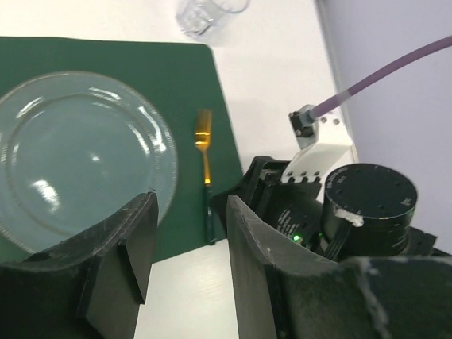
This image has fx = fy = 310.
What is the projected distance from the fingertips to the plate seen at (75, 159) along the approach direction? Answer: around 14.8 centimetres
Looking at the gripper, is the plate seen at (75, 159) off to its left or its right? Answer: left
